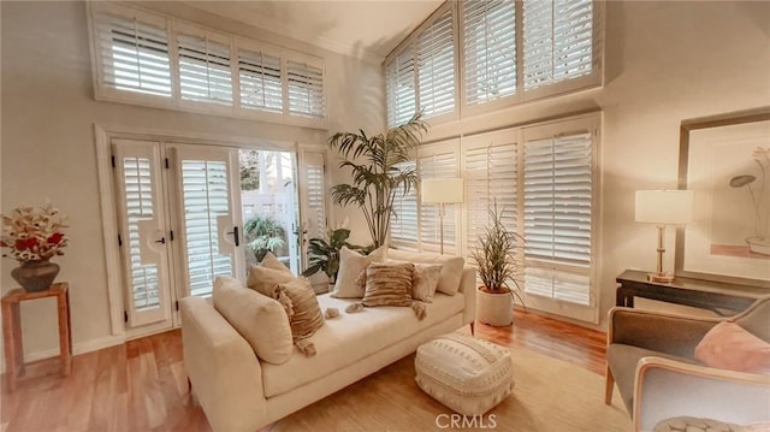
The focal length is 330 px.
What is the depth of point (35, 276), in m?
2.436
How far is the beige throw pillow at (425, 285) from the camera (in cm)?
270.9
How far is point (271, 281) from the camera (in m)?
2.096
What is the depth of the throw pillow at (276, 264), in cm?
232.2
